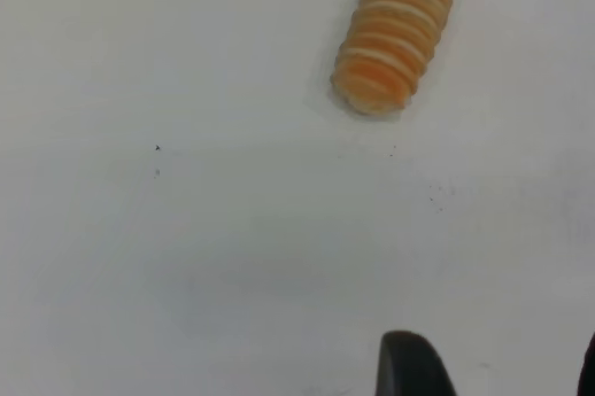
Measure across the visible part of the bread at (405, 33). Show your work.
True span ≈ 6.3 cm
Endpoints: (354, 13), (435, 45)
Span in the image = √((435 - 354)² + (45 - 13)²) = 87 px
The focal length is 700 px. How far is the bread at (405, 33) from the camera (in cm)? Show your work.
Distance from the camera = focal length × true span / span in the image = 700 × 6.3 / 87 = 50.7 cm
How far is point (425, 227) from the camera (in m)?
0.463
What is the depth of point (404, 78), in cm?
47.9
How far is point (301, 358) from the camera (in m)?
0.429
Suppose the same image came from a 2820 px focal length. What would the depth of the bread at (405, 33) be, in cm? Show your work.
Distance from the camera = focal length × true span / span in the image = 2820 × 6.3 / 87 = 204.2 cm
